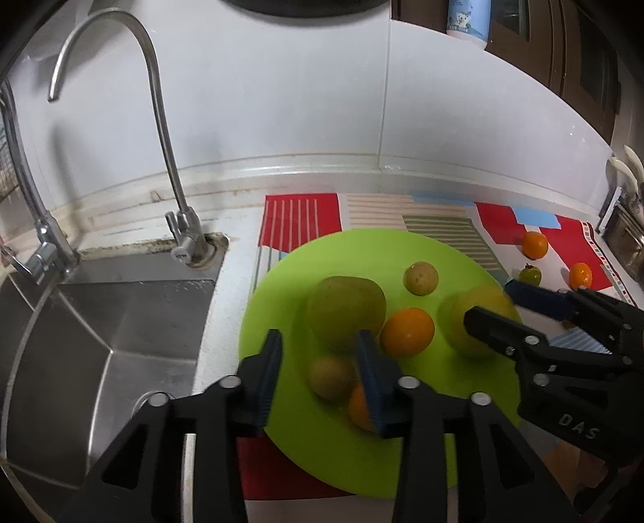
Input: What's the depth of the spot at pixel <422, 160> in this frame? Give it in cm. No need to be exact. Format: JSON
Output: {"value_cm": 29}
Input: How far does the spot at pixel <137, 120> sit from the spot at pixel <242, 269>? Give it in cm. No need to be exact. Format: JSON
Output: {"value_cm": 25}
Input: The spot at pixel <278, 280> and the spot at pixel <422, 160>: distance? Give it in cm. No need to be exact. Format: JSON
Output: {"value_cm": 25}
